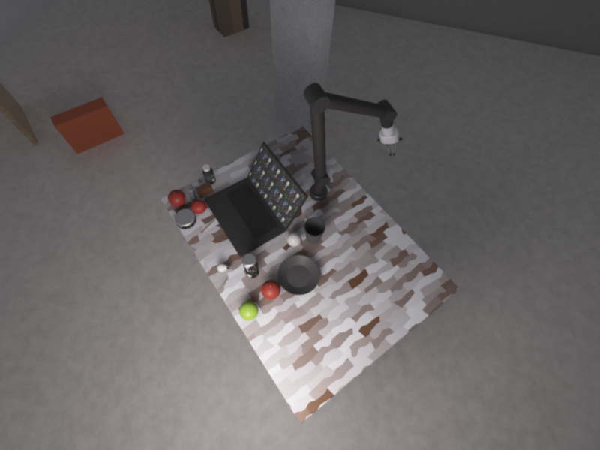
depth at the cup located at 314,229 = 1.40 meters.
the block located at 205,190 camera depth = 1.45 meters.
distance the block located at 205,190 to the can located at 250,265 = 0.46 meters.
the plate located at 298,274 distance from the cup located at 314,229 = 0.21 meters.
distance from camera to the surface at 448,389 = 1.94 meters.
